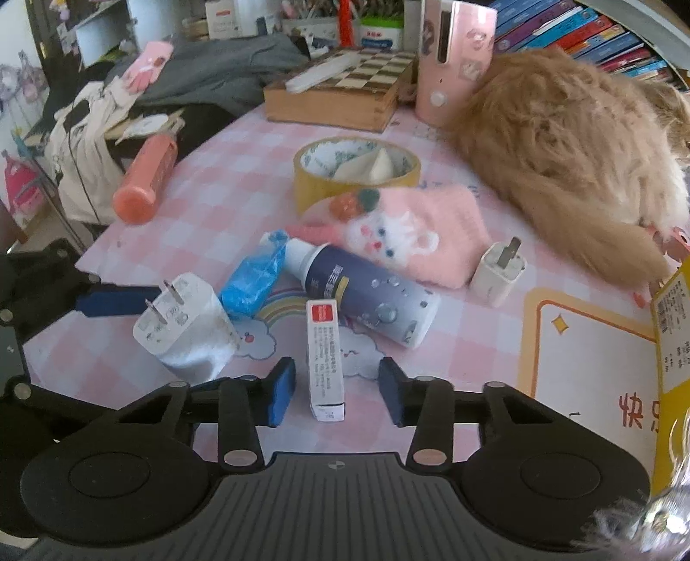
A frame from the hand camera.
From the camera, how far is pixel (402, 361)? Close to 171 mm.
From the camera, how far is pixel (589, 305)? Close to 184 mm.
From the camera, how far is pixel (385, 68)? Close to 358 mm.
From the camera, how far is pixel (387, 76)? Close to 333 mm.
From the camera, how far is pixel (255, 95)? Close to 390 mm.
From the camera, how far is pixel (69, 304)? Close to 119 mm.
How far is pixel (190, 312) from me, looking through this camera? Pixel (190, 312) sits about 136 mm away.
